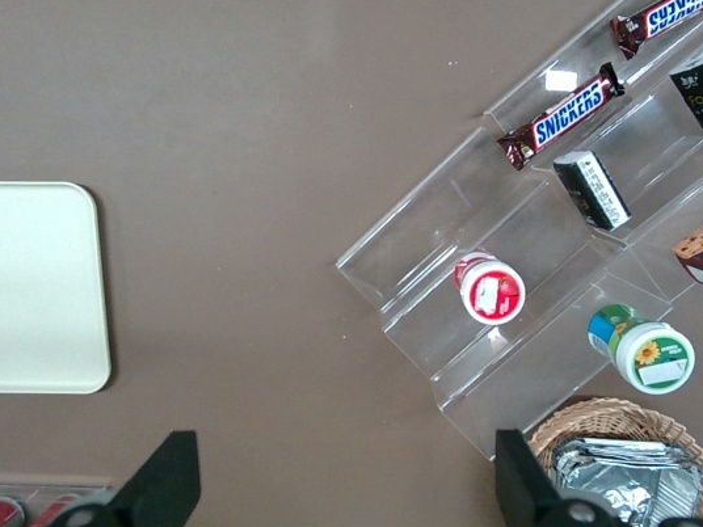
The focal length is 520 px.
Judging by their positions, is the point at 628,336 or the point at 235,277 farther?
the point at 235,277

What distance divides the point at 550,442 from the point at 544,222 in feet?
0.841

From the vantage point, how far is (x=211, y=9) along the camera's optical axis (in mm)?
576

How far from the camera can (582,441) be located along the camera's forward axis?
57.5 cm

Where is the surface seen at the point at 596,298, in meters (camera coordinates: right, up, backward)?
(0.239, -0.034, -0.497)

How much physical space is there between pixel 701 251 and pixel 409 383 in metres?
0.351

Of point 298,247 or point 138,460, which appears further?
point 138,460

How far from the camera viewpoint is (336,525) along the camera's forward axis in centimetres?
68.1

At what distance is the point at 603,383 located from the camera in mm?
626

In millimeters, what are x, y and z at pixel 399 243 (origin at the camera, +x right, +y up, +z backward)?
(56, 24, -606)

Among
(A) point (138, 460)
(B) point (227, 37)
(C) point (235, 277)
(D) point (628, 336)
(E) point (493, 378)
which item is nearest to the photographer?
(D) point (628, 336)

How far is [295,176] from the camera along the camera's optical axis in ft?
1.982

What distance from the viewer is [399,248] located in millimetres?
608

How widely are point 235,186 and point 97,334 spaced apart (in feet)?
0.819

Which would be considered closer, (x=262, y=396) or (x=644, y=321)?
(x=644, y=321)

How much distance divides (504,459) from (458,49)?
0.531m

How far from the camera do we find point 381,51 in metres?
0.571

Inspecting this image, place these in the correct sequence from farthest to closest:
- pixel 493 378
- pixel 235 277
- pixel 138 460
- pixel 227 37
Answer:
pixel 138 460 > pixel 235 277 > pixel 227 37 > pixel 493 378

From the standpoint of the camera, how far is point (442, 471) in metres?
0.659

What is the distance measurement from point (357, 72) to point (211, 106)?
16.8 centimetres

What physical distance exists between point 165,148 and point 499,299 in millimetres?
419

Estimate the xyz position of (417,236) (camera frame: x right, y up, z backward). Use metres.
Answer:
(0.077, 0.031, -0.603)

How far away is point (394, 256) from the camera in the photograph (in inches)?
24.00
